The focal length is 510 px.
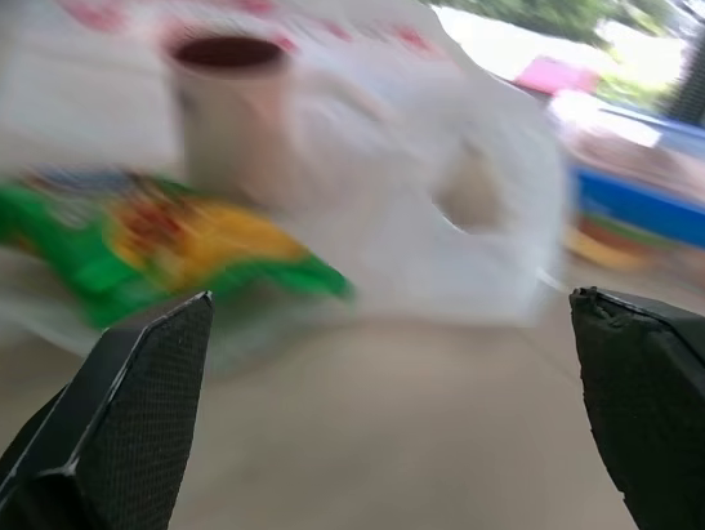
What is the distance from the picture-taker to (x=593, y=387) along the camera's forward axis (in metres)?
0.090

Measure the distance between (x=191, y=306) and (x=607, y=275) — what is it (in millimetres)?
323

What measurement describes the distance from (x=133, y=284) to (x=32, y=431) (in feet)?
0.470

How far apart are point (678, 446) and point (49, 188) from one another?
236 millimetres

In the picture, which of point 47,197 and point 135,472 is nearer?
point 135,472

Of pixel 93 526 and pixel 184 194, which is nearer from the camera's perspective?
pixel 93 526

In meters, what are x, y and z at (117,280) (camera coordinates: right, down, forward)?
(-0.089, 0.006, 0.191)

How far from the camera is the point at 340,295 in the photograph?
24.8 cm

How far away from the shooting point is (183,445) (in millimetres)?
83

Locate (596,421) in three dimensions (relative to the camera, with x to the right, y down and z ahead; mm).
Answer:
(43, 27, 89)

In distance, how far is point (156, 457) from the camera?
71 millimetres

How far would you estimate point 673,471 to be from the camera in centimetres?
6.8

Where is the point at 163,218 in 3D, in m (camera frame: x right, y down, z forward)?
(-0.083, -0.020, 0.222)

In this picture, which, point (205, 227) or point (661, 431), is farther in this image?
point (205, 227)

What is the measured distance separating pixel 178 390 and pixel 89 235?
5.74 inches

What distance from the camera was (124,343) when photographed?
0.230ft

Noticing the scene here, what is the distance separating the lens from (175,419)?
0.262ft

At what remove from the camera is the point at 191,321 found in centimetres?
9.0

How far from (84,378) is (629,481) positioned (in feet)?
0.262

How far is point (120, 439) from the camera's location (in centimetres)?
6.2

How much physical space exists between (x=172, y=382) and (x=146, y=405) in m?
0.010
